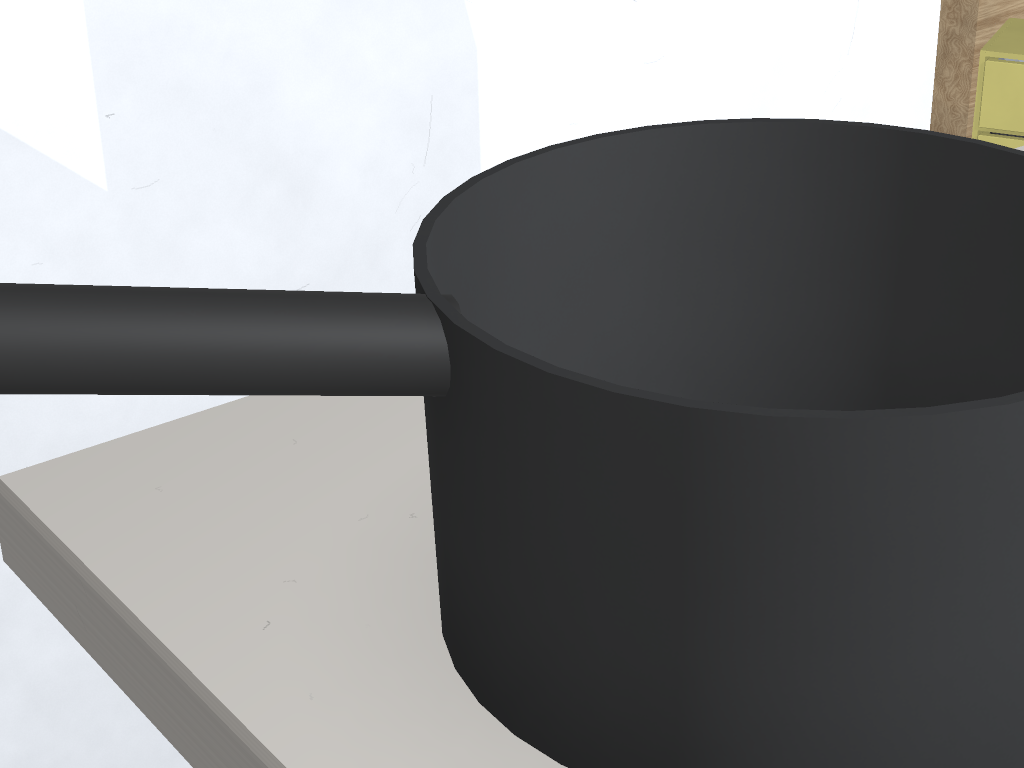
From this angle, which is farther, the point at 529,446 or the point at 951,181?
the point at 951,181

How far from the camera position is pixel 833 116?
1.134m

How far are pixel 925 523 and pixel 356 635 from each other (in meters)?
0.154

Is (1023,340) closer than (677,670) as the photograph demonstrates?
No

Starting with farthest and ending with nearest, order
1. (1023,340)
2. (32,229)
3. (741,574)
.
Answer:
(32,229) → (1023,340) → (741,574)

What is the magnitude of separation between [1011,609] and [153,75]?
0.590m

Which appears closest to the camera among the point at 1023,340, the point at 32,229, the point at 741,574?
the point at 741,574

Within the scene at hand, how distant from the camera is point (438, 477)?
1.303 ft

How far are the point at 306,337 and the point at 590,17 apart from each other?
26.13 inches

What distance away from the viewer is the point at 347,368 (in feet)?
1.189

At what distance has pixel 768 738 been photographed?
0.358 m

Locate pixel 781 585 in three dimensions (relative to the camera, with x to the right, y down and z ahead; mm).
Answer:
(51, 38, 340)

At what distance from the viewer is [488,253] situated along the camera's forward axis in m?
0.445

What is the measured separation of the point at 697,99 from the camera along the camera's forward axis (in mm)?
1058

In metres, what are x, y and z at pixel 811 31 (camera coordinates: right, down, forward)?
(0.183, -0.215, 1.095)

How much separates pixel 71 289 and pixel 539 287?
0.492 ft

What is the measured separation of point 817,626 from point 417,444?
7.63 inches

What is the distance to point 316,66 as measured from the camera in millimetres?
894

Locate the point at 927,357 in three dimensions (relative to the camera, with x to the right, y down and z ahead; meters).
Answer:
(0.112, -0.007, 0.482)

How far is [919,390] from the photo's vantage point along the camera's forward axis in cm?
48.7

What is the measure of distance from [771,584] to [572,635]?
47 mm

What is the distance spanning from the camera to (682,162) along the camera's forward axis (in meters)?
0.473
